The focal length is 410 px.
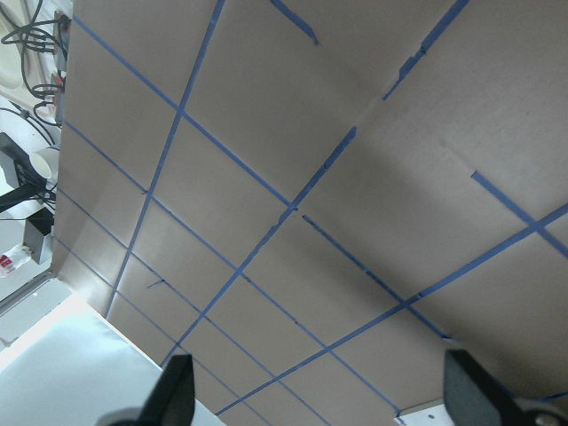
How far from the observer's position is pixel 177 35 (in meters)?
0.583

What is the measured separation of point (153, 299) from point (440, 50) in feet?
2.992

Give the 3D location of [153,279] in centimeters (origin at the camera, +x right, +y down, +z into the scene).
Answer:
(-32.3, 16.0, 101.5)

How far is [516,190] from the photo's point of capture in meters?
0.472

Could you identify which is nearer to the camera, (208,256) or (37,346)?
(208,256)

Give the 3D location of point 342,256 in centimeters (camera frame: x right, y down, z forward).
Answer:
(9.1, 6.7, 66.2)

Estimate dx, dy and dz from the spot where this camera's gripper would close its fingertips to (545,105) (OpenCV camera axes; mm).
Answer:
(250, -168, 253)

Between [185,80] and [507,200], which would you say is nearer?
[507,200]

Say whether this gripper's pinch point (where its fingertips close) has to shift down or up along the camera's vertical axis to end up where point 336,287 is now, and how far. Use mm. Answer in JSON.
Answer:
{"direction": "down", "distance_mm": 67}

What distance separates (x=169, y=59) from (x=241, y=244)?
1.121 feet

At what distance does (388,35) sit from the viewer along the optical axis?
448 millimetres

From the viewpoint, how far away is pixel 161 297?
1.050m

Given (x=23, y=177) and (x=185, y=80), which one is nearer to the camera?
(x=185, y=80)

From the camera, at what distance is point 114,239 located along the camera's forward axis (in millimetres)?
1001

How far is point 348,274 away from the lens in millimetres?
679

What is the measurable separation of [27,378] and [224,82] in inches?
82.67

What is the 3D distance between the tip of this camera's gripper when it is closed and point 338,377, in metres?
0.758

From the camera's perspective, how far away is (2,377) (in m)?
1.969

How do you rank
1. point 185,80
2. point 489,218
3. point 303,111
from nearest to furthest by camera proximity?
point 489,218
point 303,111
point 185,80

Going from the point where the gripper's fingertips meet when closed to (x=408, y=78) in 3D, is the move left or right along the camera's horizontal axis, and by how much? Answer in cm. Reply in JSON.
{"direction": "right", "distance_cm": 12.6}

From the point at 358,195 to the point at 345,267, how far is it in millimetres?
145

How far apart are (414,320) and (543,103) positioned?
381 mm

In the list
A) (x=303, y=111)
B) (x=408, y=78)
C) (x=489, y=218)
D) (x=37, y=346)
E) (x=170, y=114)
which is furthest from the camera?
(x=37, y=346)

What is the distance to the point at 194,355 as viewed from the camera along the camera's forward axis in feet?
3.774

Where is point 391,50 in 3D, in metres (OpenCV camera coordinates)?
(0.118, -0.181, 0.455)

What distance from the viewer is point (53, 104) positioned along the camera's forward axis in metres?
0.886

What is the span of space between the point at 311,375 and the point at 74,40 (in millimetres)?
797
